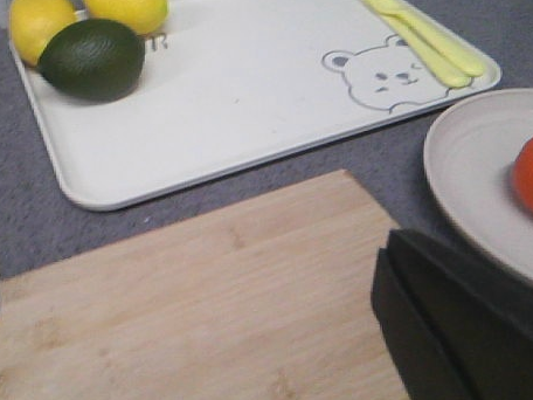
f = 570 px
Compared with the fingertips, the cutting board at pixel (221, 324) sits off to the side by 0.023 meters to the right.
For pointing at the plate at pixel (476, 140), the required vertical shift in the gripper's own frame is down.
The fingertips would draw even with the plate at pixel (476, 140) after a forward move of 0.297 meters.
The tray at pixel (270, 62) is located 0.404 meters from the end effector's fingertips.
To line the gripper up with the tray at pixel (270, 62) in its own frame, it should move 0.081 meters to the right and 0.042 meters down.
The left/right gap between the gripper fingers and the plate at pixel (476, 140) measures 0.218 meters to the right.
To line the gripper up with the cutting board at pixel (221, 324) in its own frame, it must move 0.129 meters down.
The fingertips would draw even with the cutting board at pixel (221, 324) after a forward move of 0.156 meters.
